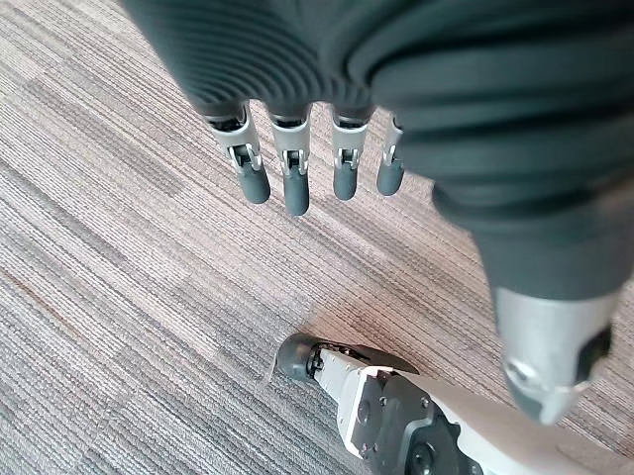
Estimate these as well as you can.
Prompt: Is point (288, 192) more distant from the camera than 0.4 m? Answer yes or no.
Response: No.

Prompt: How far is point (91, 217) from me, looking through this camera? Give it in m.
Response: 0.485

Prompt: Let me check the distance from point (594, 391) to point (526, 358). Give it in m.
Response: 0.589

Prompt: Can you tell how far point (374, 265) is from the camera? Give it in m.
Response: 0.488

